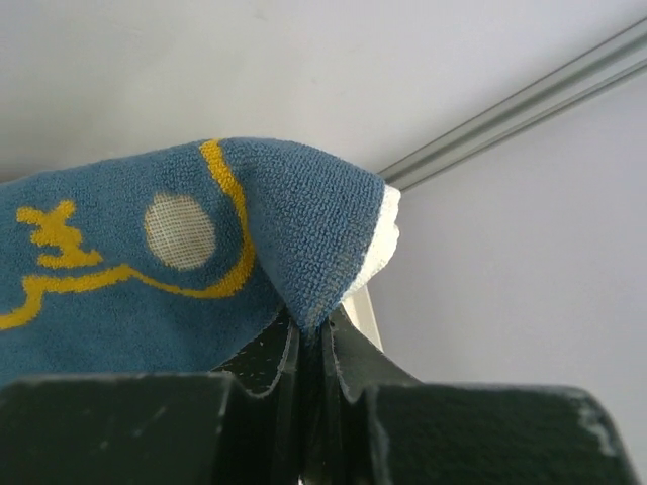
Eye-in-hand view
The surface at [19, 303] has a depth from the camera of 15.4 centimetres.
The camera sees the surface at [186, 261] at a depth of 13.7 centimetres.
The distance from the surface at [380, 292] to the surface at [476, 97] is 27.7 centimetres.
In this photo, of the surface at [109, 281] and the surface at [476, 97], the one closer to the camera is the surface at [109, 281].
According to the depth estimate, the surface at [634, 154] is 33.1 centimetres from the camera.
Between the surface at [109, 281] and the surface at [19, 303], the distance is 4.1 centimetres.
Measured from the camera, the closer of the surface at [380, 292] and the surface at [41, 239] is the surface at [41, 239].
